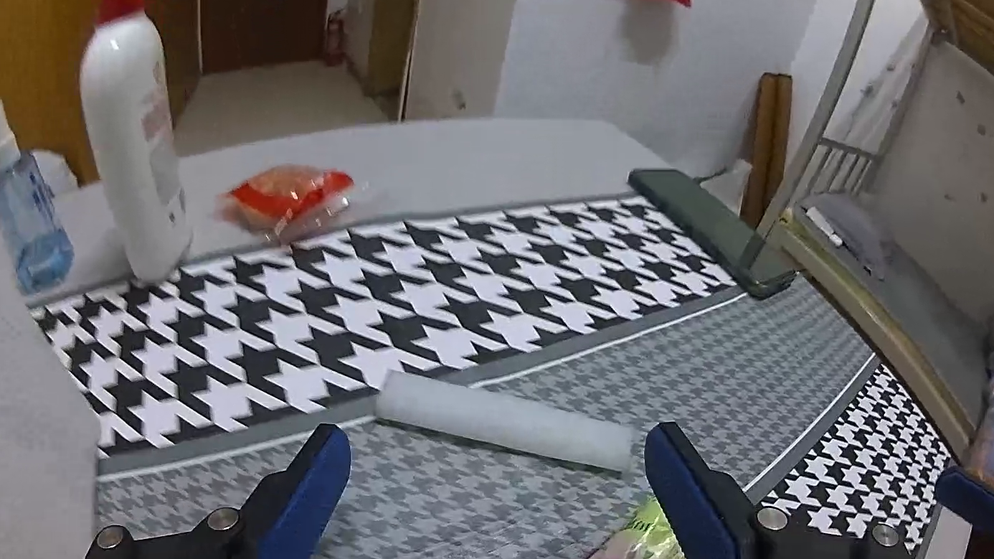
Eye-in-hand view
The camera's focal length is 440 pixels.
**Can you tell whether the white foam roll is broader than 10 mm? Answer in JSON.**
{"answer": true}

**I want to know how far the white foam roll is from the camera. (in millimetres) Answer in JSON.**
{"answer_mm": 174}

